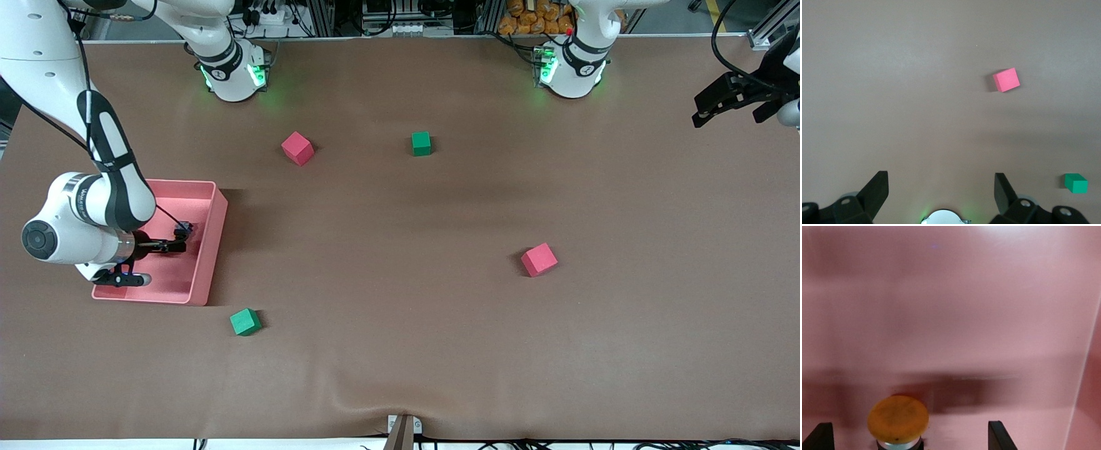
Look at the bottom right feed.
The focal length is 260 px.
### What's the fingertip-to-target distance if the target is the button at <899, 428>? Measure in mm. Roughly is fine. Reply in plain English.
The Euclidean distance from the gripper fingertips to the button at <899, 428> is 8 millimetres.

